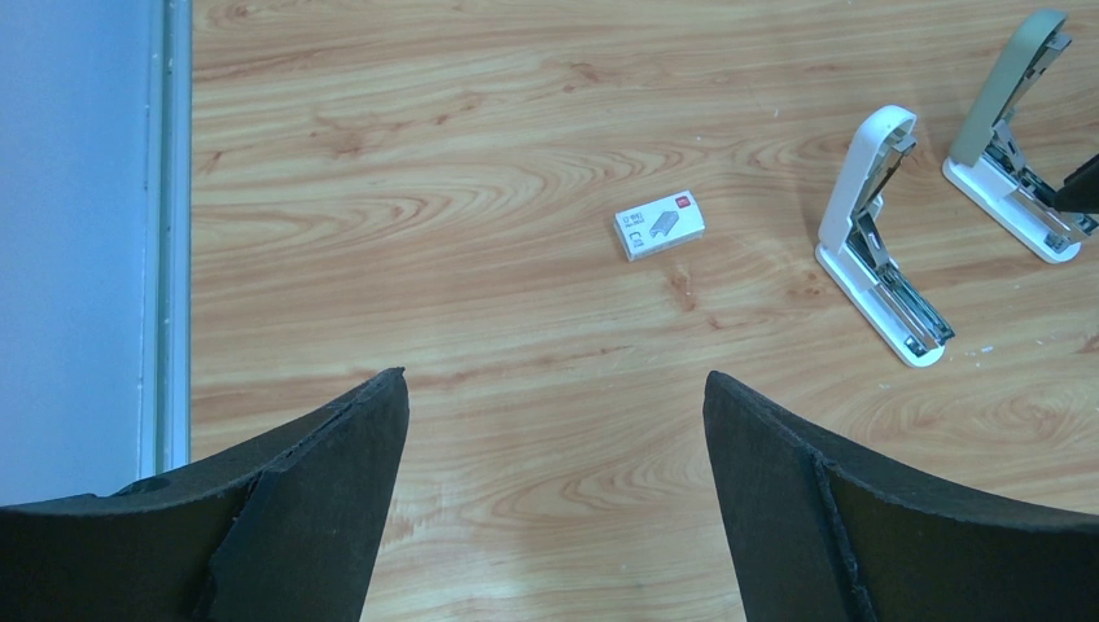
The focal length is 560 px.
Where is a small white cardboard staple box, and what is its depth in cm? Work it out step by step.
Pixel: (661, 223)
Opposite edges: (620, 238), (698, 210)
Apparent size = √((698 - 620)² + (238 - 210)²) = 83 px
Real size ≈ 5.6 cm
Distance = focal length × real size / apparent size = 560 × 5.6 / 83 = 37.8 cm
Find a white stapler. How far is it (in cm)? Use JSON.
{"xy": [853, 255], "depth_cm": 35.9}
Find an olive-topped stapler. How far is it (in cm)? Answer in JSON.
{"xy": [1040, 213], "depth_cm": 38.1}
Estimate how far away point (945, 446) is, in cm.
35.6
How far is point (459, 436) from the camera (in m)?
0.348
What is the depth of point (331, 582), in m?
0.098
